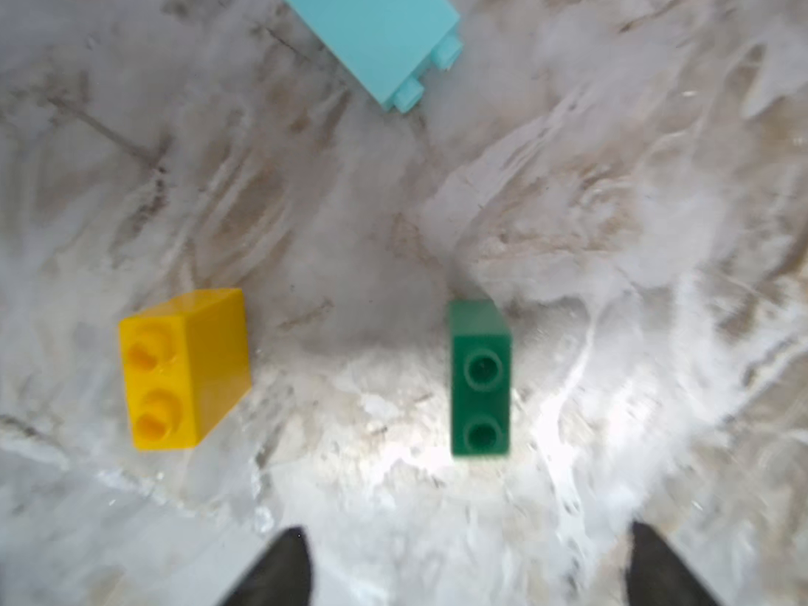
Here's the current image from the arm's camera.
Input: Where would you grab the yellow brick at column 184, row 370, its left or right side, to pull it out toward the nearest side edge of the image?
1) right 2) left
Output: 2) left
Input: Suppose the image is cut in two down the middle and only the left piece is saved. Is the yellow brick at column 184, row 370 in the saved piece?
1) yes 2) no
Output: 1) yes
